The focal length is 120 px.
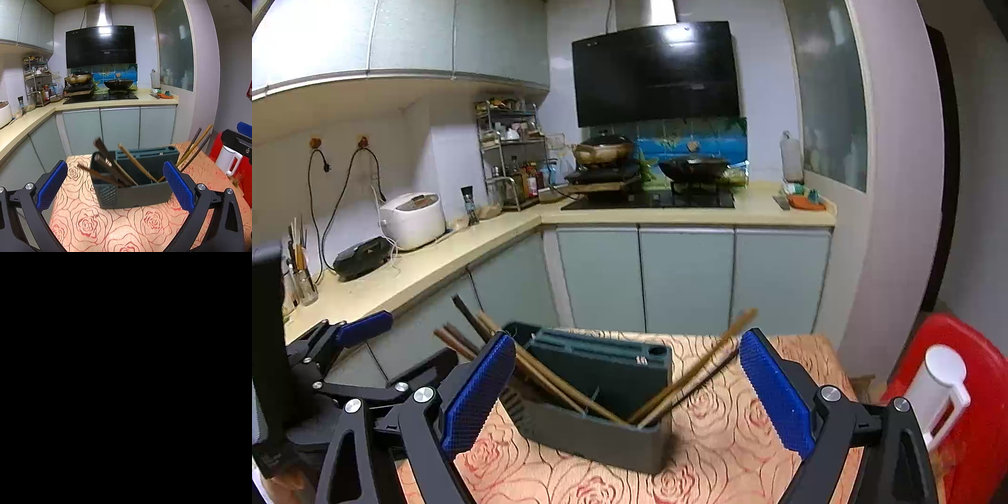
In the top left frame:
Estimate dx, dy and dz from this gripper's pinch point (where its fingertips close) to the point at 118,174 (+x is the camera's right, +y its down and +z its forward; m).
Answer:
(0.000, 0.050, 0.074)

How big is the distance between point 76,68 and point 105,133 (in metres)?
0.946

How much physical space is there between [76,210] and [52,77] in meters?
1.624

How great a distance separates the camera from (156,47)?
134.0 cm

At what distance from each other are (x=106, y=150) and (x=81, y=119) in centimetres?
95.8

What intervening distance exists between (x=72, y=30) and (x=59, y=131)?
4.365 ft

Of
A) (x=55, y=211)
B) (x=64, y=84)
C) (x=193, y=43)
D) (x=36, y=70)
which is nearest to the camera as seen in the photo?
(x=55, y=211)

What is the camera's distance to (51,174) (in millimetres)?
74

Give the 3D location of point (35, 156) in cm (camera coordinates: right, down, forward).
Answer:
(-61.7, 21.4, 63.1)

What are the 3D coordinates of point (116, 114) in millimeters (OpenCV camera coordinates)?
(-86, -105, 1081)

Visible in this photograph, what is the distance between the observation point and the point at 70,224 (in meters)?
0.216

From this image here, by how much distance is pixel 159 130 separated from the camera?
1.205 metres

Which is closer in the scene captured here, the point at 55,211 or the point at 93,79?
the point at 55,211

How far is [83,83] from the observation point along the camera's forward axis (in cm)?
113.3

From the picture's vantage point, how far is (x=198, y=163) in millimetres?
442

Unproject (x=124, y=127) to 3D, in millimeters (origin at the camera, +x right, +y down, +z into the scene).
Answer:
(-16, 14, 1142)

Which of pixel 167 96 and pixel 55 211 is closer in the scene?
pixel 55 211

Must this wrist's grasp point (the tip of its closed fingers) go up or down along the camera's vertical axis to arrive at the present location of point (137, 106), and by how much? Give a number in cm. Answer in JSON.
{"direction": "up", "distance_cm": 21.5}

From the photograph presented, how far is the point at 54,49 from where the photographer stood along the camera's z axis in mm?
1160

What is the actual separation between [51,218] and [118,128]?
96.8 centimetres

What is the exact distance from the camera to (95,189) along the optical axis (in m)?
0.236

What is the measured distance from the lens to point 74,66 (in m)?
1.217

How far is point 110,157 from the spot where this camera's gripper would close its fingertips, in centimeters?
6.2

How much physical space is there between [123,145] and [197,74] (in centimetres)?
96.9

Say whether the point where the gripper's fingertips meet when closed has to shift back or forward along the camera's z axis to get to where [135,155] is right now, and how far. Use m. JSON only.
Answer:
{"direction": "forward", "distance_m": 0.137}

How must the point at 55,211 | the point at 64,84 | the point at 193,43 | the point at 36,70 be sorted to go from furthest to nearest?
the point at 64,84
the point at 36,70
the point at 193,43
the point at 55,211

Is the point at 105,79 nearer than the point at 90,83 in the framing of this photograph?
No
